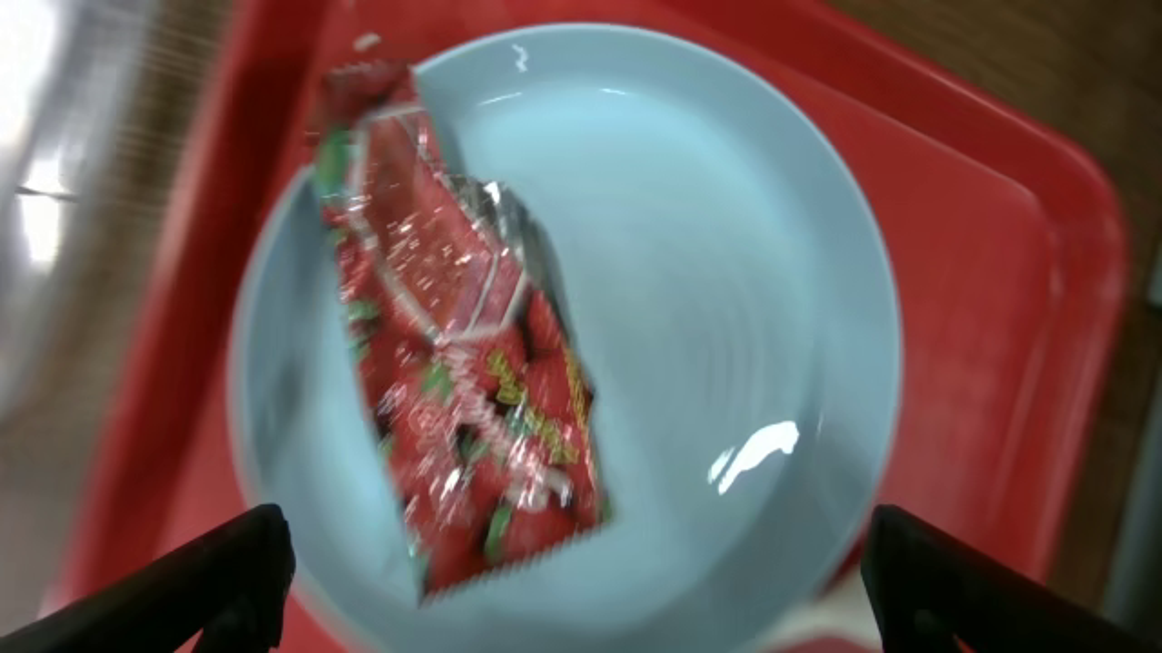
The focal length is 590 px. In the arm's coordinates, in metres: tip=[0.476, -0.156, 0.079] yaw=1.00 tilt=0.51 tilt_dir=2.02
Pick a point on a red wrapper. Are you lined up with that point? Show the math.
Red wrapper: pixel (478, 392)
Going straight down, the gripper lands at: (508, 444)
Gap right in the image ≈ -0.008 m
Gap up in the image ≈ 0.015 m
Image right, in the arm's axes = (cos(yaw), sin(yaw)) = (cos(1.00), sin(1.00)) = (0.540, 0.841)
Image up, in the arm's axes = (-sin(yaw), cos(yaw)) = (-0.841, 0.540)
Move = gap right × image right + gap up × image up = -0.008 × (0.540, 0.841) + 0.015 × (-0.841, 0.540) = (-0.017, 0.001) m
Goal = tip + move = (0.476, -0.156) + (-0.017, 0.001) = (0.459, -0.155) m
Distance to move = √((-0.017)² + 0.001²) = 0.017 m
Lined up (within 0.02 m)? 0.017 < 0.02, so yes
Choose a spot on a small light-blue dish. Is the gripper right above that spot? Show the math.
Small light-blue dish: pixel (687, 189)
Going straight down, the gripper lands at: (508, 444)
Gap right in the image ≈ 0.055 m
Gap up in the image ≈ 0.075 m
Image right, in the arm's axes = (cos(yaw), sin(yaw)) = (cos(1.00), sin(1.00)) = (0.540, 0.841)
Image up, in the arm's axes = (-sin(yaw), cos(yaw)) = (-0.841, 0.540)
Move = gap right × image right + gap up × image up = 0.055 × (0.540, 0.841) + 0.075 × (-0.841, 0.540) = (-0.033, 0.087) m
Goal = tip + move = (0.476, -0.156) + (-0.033, 0.087) = (0.443, -0.069) m
Distance to move = √((-0.033)² + 0.087²) = 0.093 m
Lined up (within 0.02 m)? 0.093 ≥ 0.02, so no
